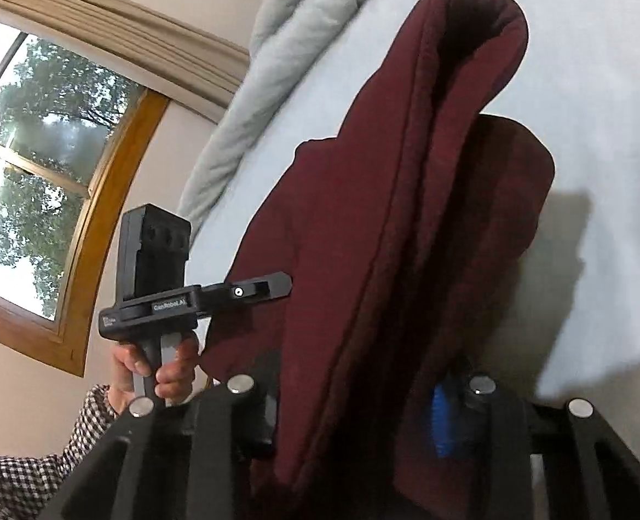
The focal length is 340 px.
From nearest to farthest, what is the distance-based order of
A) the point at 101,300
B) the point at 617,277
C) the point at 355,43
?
the point at 617,277 < the point at 355,43 < the point at 101,300

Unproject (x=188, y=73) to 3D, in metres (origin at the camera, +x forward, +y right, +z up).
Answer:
(1.285, -0.625, 0.830)

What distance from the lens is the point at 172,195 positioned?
4.629 feet

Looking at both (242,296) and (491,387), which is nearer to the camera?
(491,387)

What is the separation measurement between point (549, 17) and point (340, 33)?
1.973 feet

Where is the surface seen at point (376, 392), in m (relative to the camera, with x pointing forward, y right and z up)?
(0.091, 0.015, -0.038)

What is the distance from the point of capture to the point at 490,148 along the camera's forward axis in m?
0.111

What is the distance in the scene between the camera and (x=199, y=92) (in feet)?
4.393

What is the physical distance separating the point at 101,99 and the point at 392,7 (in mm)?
1529

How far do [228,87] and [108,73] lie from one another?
2.261ft

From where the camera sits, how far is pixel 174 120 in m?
1.370

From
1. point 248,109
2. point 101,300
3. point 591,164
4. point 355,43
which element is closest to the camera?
point 591,164

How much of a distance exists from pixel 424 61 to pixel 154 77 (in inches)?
62.50

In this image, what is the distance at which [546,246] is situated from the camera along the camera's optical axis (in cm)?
18.6

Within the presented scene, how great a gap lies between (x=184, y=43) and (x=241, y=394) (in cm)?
166.7

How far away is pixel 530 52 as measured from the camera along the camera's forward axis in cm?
23.1

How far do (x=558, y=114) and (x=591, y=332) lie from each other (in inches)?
6.74

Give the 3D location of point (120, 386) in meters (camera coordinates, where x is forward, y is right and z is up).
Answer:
(0.301, -0.219, -0.137)

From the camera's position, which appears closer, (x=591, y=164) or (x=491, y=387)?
(x=491, y=387)

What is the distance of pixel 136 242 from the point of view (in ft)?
0.876

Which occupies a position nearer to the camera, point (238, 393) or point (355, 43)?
point (238, 393)

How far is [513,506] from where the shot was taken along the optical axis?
40 mm

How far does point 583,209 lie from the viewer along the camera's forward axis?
6.63 inches
